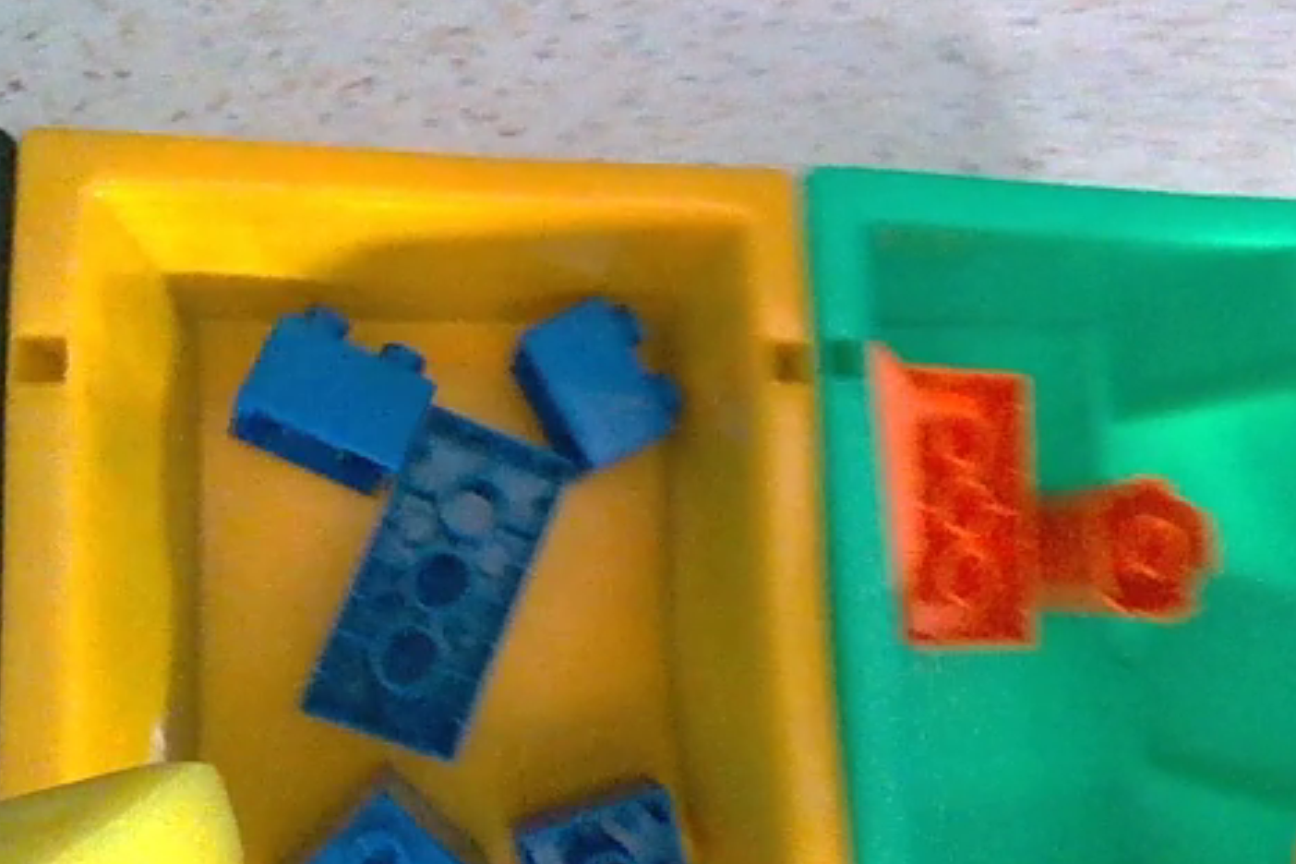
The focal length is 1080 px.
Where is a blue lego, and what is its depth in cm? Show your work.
Position in the image: (339, 408)
Edges: (255, 361), (415, 432)
Apparent size = sqrt((415 - 255)^2 + (432 - 361)^2) = 175 px
Actual size ≈ 3.2 cm
Distance from the camera = focal length * actual size / apparent size = 1080 * 3.2 / 175 = 19.7 cm
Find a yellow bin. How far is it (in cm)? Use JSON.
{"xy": [178, 574], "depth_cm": 19.6}
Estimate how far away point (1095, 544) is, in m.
0.240
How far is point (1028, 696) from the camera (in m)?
0.270
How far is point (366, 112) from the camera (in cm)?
24.6
